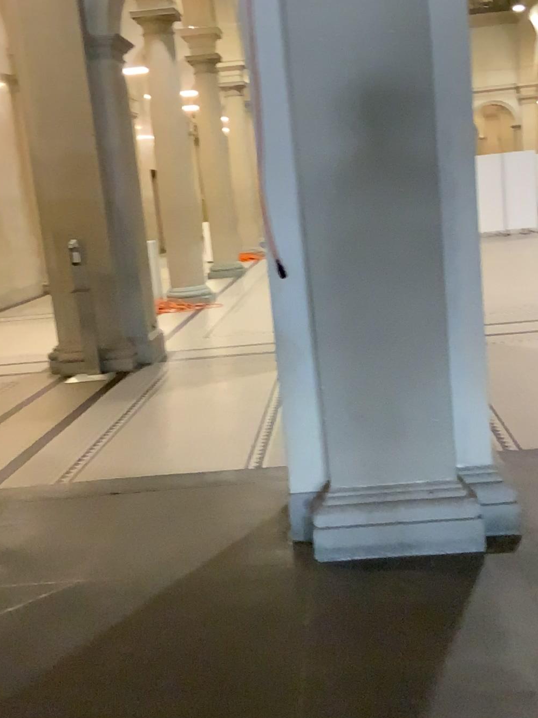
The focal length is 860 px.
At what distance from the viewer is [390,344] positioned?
356 centimetres

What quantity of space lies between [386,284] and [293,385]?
0.62 metres

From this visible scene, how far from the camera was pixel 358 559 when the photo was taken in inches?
142

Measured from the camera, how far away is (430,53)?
11.1ft

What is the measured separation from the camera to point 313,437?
12.3 feet

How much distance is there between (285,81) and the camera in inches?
136

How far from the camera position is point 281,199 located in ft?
11.7

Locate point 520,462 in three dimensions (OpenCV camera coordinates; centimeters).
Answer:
(132, 54, 448)

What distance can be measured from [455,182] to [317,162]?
580 millimetres

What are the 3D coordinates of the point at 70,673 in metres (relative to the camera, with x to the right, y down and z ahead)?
(-0.67, 1.06, 2.99)

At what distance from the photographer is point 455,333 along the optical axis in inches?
143

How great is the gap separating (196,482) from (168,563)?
101cm

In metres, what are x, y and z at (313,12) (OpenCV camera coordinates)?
(0.18, -1.35, 3.33)

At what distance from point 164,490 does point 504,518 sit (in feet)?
6.20

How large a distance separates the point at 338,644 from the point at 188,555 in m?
1.07

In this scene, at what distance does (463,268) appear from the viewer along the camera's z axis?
3.63 metres

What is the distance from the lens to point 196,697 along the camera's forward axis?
109 inches
